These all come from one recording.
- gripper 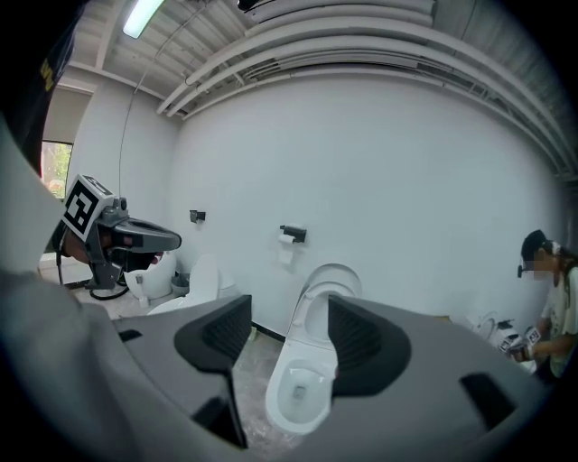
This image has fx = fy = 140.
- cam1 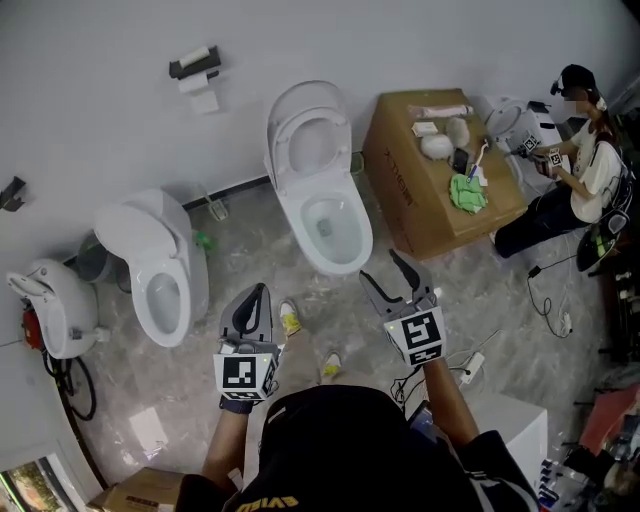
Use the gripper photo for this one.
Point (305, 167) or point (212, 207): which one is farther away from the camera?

point (212, 207)

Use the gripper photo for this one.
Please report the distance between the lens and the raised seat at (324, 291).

around 72.1 cm

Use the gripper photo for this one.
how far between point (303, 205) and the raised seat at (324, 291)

around 57.6 cm

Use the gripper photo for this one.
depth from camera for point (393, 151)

around 68.9 cm

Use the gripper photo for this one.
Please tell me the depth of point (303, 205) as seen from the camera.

around 93.7 cm

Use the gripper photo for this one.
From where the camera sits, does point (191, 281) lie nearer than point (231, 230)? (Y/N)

Y

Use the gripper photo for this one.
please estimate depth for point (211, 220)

around 130.7 cm

